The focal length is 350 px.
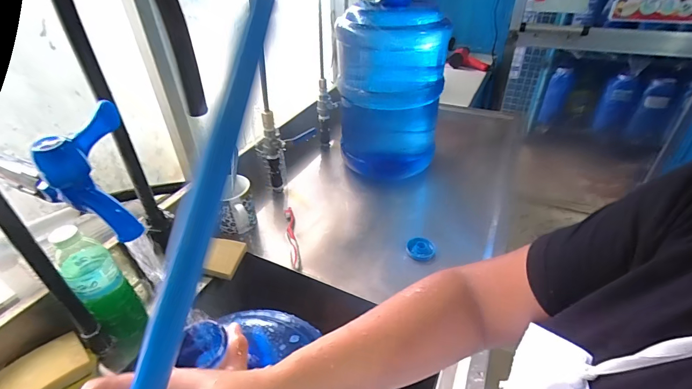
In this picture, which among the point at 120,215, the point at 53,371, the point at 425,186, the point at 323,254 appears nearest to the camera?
the point at 120,215

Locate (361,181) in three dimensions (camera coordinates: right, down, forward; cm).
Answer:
(3.9, -3.3, 87.9)

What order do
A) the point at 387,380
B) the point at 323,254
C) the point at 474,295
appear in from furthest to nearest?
the point at 323,254 → the point at 474,295 → the point at 387,380

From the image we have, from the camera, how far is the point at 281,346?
0.417 metres

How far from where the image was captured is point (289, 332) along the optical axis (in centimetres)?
44.5

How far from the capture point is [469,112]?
1.176 meters

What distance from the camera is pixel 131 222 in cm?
27.1

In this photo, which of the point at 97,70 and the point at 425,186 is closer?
the point at 97,70

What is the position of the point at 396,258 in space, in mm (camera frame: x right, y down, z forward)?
(100, 126, 687)

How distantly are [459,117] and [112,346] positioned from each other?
1.046 metres

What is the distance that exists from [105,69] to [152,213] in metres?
0.327

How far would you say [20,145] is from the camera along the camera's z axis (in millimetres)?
543

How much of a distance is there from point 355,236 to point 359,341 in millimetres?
428

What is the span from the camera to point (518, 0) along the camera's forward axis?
1.840 metres

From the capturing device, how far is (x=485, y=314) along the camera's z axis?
1.082 feet

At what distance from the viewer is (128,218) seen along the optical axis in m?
0.269

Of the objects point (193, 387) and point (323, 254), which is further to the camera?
point (323, 254)

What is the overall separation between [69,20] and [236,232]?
1.468 feet

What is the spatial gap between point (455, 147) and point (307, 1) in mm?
614

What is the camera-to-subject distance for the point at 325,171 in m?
1.101

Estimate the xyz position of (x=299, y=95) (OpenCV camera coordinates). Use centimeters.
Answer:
(-20.4, -43.2, 152.1)

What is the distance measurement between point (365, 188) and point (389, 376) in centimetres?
59.0

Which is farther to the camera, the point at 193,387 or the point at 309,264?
the point at 309,264
